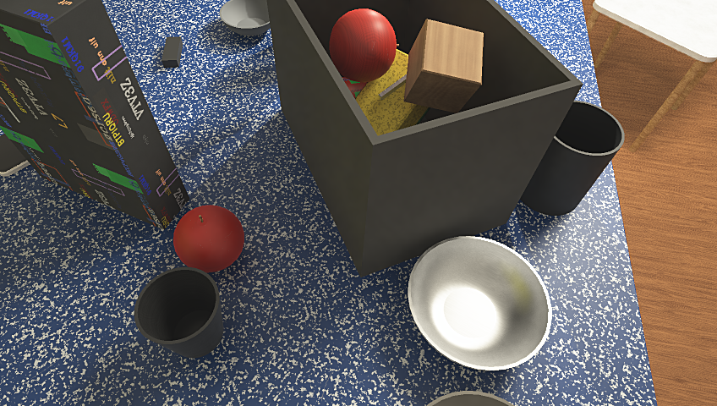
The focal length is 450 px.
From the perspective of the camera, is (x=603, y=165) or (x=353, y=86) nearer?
(x=603, y=165)

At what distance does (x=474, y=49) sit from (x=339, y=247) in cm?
26.3

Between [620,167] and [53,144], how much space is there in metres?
1.861

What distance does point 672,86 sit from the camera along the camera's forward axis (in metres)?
2.070

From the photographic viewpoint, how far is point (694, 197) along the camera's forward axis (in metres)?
1.692

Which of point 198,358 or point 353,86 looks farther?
point 353,86

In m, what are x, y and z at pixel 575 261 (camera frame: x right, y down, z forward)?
(0.259, 0.070, 0.541)

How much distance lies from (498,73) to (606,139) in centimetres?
16.8

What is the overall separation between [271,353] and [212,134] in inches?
12.88

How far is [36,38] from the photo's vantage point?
1.119 feet

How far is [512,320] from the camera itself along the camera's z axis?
1.592ft

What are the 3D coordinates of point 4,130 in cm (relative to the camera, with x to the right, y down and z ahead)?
(-40.0, -8.2, 51.1)

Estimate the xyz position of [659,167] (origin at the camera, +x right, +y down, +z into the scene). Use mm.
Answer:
(1180, -141, 1775)

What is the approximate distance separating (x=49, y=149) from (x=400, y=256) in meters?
0.407

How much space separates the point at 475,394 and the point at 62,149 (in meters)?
0.489

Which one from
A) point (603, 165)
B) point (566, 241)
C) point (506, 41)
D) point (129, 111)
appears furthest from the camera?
point (566, 241)

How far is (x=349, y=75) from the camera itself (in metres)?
0.482

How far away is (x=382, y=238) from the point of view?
46.5 cm

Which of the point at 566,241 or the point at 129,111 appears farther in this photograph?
the point at 566,241

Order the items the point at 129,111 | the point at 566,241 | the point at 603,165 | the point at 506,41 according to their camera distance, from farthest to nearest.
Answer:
1. the point at 566,241
2. the point at 603,165
3. the point at 506,41
4. the point at 129,111

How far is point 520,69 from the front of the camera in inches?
17.67

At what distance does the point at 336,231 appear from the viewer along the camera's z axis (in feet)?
1.814

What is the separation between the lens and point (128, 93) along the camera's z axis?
16.39 inches
